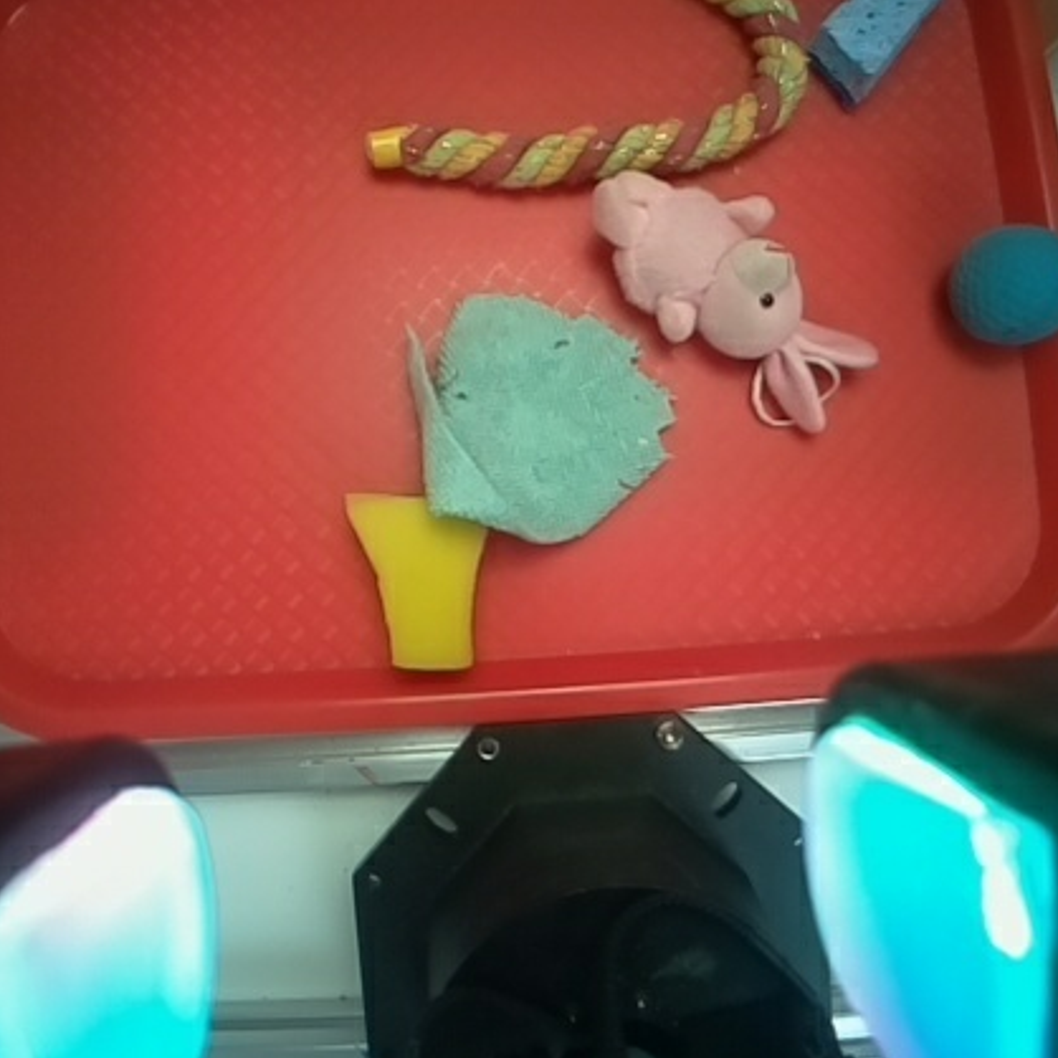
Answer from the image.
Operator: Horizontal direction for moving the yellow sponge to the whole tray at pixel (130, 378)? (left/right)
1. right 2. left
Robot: 2
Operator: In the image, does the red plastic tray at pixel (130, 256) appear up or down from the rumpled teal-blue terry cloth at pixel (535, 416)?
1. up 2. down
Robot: 1
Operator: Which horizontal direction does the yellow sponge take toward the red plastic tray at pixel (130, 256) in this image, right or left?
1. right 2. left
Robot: 2
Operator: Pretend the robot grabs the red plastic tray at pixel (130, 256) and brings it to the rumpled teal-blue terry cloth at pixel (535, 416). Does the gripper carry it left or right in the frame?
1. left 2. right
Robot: 2
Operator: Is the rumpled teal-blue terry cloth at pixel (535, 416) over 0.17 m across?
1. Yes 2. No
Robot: 2
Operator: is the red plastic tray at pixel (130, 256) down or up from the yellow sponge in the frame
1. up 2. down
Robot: 1
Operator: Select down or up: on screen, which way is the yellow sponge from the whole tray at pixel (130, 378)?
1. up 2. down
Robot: 2
